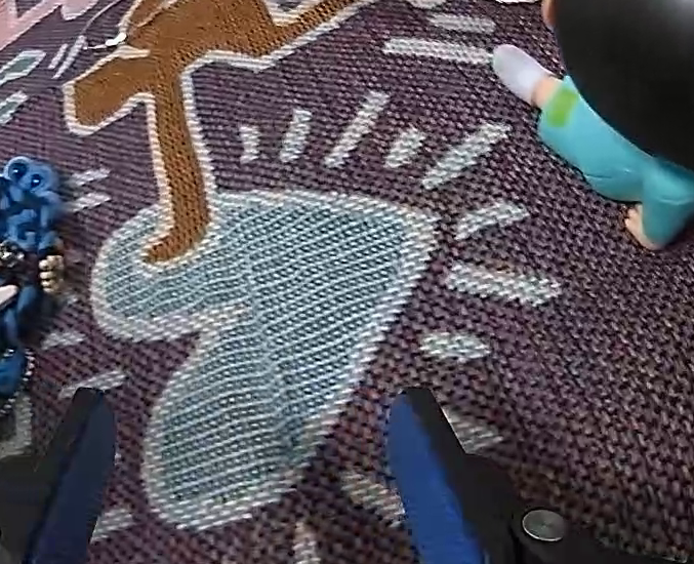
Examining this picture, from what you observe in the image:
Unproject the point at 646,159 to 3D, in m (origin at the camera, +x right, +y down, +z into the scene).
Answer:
(0.069, -0.026, 0.131)

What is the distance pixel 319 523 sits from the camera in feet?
0.470

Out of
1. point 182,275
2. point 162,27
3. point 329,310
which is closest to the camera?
point 329,310

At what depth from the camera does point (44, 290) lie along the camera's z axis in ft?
0.678

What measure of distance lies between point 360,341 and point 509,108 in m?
0.086

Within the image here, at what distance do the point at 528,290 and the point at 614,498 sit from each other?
0.057 m

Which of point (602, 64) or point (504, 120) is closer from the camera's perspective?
point (602, 64)

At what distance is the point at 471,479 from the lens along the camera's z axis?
0.310ft

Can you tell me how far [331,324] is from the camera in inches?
6.64

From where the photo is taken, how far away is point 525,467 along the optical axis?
134mm

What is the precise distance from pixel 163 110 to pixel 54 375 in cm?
11.4

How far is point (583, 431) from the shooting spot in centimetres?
13.3

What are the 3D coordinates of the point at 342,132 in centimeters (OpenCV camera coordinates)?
(-0.1, -4.8, 20.2)

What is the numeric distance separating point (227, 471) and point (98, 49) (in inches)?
8.79

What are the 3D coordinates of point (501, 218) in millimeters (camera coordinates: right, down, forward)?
(43, -17, 169)

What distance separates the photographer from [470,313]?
0.159 metres

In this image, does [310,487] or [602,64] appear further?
[310,487]

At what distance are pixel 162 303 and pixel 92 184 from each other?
2.88 inches

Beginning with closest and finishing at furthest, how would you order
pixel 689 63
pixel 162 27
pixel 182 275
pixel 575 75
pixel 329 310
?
1. pixel 689 63
2. pixel 575 75
3. pixel 329 310
4. pixel 182 275
5. pixel 162 27

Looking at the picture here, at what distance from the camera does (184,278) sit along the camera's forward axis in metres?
0.192

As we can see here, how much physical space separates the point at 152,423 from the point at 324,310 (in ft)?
0.191

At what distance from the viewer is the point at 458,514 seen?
86 millimetres

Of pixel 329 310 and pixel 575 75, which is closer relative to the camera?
pixel 575 75
